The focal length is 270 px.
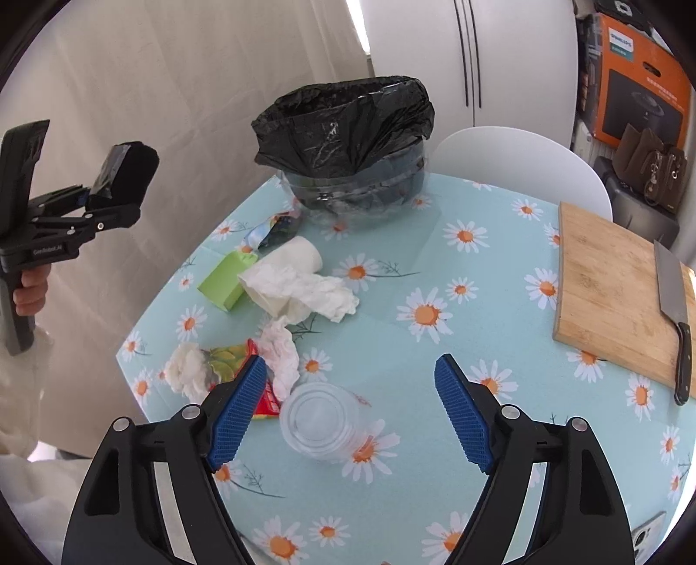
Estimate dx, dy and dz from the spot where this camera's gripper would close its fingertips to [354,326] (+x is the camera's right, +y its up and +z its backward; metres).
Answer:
(0.007, -0.004, -0.165)

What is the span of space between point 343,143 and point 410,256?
163 millimetres

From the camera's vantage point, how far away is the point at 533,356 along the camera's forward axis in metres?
0.22

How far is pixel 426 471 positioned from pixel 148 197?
2.454 ft

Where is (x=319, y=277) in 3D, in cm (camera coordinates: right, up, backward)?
(-2.9, 1.2, -28.6)

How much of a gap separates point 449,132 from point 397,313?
1262 mm

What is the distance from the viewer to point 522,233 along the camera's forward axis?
1.037ft

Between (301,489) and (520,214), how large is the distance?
456 millimetres

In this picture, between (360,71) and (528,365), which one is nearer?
(528,365)

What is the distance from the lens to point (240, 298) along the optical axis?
1.172ft

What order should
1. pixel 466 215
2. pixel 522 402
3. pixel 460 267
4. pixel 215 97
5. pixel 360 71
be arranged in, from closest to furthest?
pixel 522 402, pixel 460 267, pixel 466 215, pixel 215 97, pixel 360 71

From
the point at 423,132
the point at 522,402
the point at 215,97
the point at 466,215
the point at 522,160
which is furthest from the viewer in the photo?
the point at 215,97

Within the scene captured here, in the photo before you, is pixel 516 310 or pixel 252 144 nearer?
pixel 516 310

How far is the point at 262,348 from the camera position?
11.55 inches

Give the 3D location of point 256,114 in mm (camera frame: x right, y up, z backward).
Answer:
(-280, 542, -669)

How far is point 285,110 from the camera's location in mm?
363

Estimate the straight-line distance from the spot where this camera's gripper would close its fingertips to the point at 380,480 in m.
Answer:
0.15

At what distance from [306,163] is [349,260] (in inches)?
5.43

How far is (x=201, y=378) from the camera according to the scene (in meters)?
0.26

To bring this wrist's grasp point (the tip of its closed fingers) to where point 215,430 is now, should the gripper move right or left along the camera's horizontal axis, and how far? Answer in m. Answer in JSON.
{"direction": "left", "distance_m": 0.040}

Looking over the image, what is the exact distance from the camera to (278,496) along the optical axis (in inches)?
7.67

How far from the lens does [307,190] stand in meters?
0.33

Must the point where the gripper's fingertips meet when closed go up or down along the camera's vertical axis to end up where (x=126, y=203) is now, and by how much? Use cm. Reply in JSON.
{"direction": "up", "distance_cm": 10.7}

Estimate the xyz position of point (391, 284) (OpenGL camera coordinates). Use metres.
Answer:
(0.052, 0.005, -0.317)

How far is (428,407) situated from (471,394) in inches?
6.54

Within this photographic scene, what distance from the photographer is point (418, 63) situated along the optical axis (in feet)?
2.93

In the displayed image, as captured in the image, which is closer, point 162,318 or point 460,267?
point 460,267
